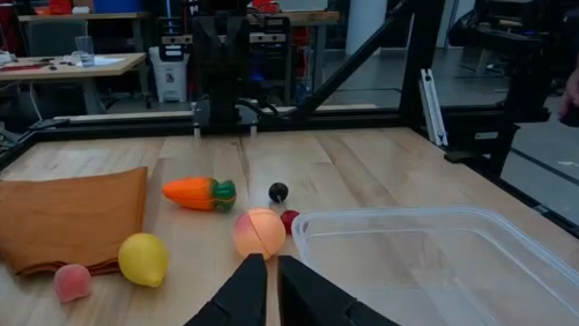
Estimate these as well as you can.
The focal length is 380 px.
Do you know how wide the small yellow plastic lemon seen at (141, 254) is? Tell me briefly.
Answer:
In reality, the small yellow plastic lemon seen at (141, 254) is 1.7 inches wide.
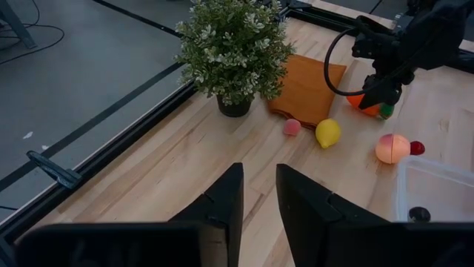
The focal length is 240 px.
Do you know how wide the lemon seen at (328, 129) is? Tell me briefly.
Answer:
In reality, the lemon seen at (328, 129) is 1.7 inches wide.
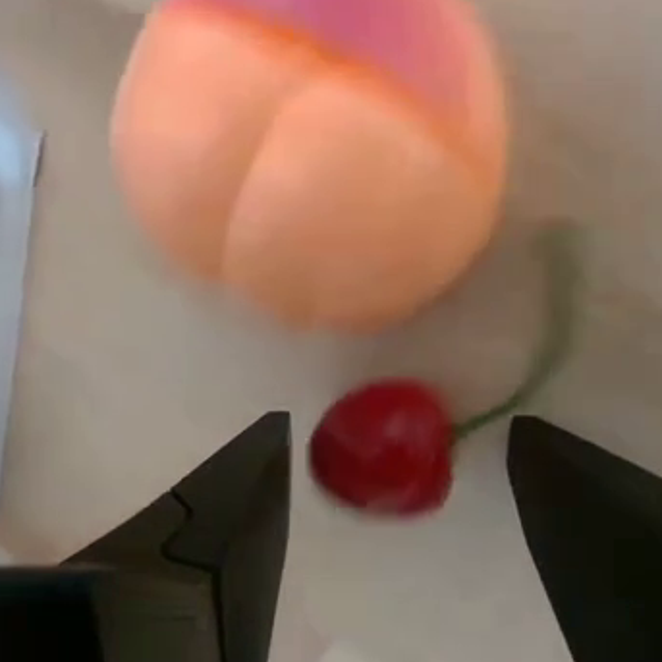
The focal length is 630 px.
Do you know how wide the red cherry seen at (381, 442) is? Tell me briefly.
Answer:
In reality, the red cherry seen at (381, 442) is 1.0 inches wide.
